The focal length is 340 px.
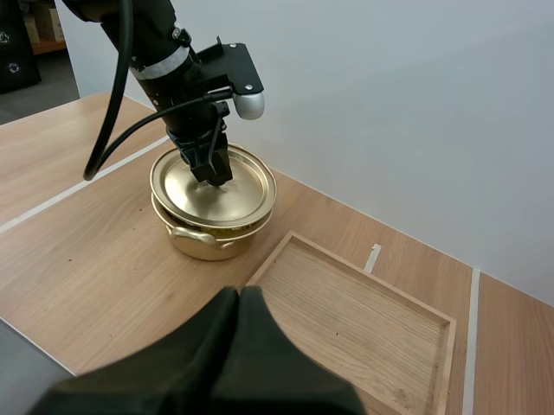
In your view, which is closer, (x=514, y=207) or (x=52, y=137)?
(x=514, y=207)

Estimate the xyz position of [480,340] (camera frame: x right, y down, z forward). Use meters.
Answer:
(0.279, 0.180, 0.460)

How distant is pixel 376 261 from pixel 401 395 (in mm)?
203

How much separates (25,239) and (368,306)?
46.2 centimetres

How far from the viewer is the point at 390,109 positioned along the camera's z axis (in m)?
0.486

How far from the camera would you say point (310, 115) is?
55.4 centimetres

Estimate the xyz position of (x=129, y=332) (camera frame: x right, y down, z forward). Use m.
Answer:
(-0.168, 0.137, 0.374)

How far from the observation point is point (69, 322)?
369 millimetres

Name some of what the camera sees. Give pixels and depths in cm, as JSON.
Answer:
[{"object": "pot", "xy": [209, 238], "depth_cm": 39.0}]

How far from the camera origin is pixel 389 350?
0.412 metres

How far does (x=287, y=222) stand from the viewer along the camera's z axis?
0.556 metres

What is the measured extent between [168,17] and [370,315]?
40.3cm

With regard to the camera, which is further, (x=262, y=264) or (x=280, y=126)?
(x=280, y=126)

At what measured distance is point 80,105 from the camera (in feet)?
2.241

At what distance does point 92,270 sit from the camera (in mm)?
421

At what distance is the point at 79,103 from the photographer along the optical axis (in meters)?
0.687

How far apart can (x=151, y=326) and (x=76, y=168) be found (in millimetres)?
321

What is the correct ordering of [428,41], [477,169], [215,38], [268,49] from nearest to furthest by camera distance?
[428,41] → [477,169] → [268,49] → [215,38]
